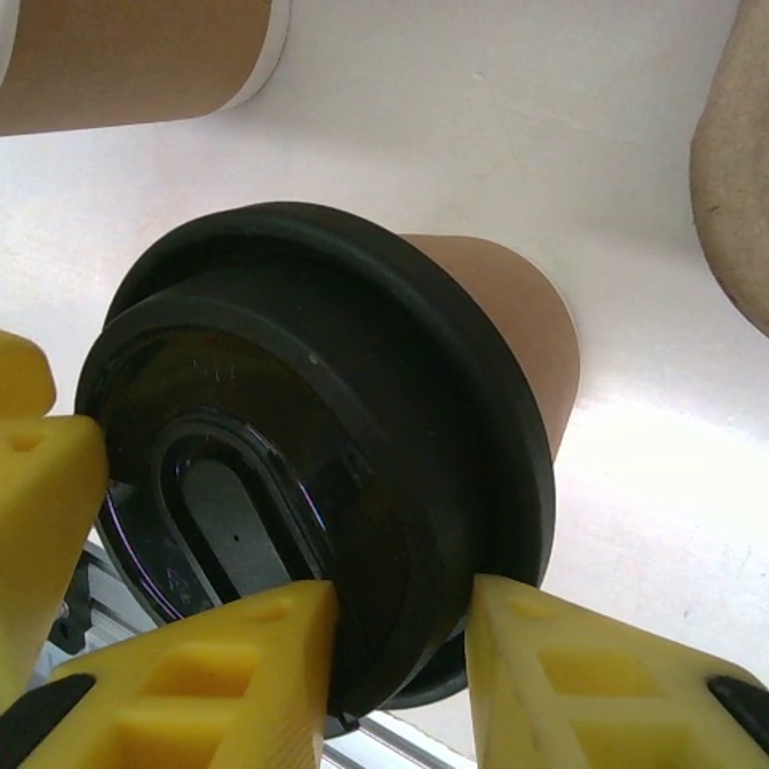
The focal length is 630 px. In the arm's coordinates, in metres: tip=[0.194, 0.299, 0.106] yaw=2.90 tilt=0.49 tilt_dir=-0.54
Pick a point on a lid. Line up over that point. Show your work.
Lid: pixel (300, 465)
Spot straight below the gripper: (401, 609)
Offset right in the image: about -0.011 m
Offset up in the image: about 0.025 m
Image right, in the arm's axes = (cos(yaw), sin(yaw)) = (cos(2.90), sin(2.90)) = (-0.971, 0.239)
Image up, in the arm's axes = (-sin(yaw), cos(yaw)) = (-0.239, -0.971)
Move = offset right * image right + offset up * image up = -0.011 * (-0.971, 0.239) + 0.025 * (-0.239, -0.971) = (0.005, -0.027) m
Goal = tip + move = (0.194, 0.299) + (0.005, -0.027) = (0.199, 0.272) m
Length of the move = sqrt(0.005^2 + (-0.027)^2) = 0.027 m
Lined up before the move (within 0.02 m)? 0.027 >= 0.02, so no
